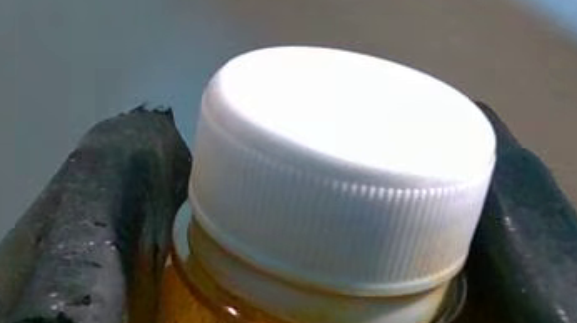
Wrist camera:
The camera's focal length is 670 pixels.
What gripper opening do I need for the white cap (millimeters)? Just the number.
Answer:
28
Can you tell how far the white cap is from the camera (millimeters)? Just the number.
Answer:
62
